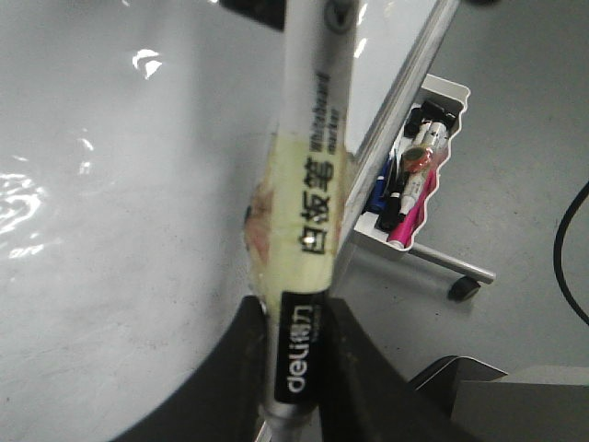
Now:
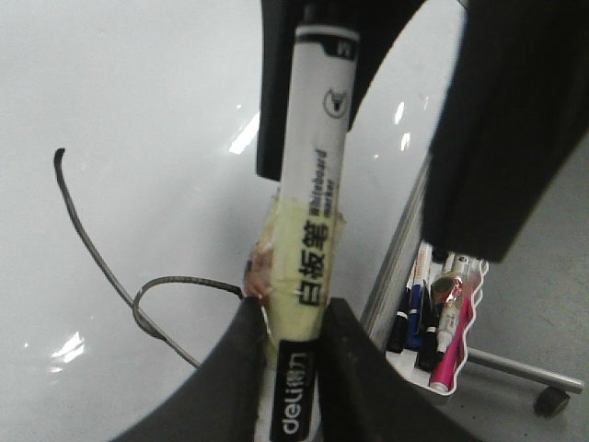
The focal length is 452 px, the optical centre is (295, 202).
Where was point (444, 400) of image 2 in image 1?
[399, 255]
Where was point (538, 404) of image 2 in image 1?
[452, 290]
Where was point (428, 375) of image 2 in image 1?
[386, 234]
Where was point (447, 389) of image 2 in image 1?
[403, 246]
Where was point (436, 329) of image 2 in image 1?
[401, 194]
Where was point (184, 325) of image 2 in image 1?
[192, 118]
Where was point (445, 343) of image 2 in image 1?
[408, 206]
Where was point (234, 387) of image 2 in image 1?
on the gripper
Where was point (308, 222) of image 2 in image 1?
moved
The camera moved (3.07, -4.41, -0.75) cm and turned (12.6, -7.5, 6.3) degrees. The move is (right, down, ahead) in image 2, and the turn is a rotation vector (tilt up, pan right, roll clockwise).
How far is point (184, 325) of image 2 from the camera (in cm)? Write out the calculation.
Match in image 1: (192, 118)
Lens distortion: small
Without the rotation = (192, 118) rotated by (-12.6, 7.5, -6.3) degrees = (251, 227)
Parallax in y = 227 - 325 = -98 px
Pixels from centre = 227 - 202 = 25 px
Depth = (focal length * move down - pixels from centre * move ahead) / parallax = (452 * (-4.41) - 25 * (-0.75)) / (-98) = (-1993.32 - (-18.75)) / (-98) = -1974.57 / (-98) = 20.1 cm
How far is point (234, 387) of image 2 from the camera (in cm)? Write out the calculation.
Match in image 1: it moves with the camera, so can't triangulate
Depth ~ 7.4 cm
